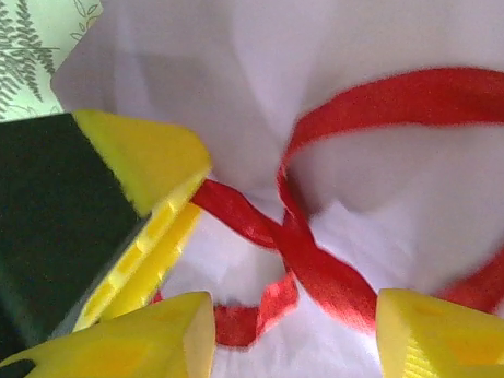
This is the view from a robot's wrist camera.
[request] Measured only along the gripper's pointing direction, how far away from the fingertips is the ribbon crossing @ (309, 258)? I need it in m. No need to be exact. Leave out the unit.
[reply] 0.06
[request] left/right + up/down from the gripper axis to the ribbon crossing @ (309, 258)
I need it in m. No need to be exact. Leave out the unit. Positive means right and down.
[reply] (0.01, 0.03)
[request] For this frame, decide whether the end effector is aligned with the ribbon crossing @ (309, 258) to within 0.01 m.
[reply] no
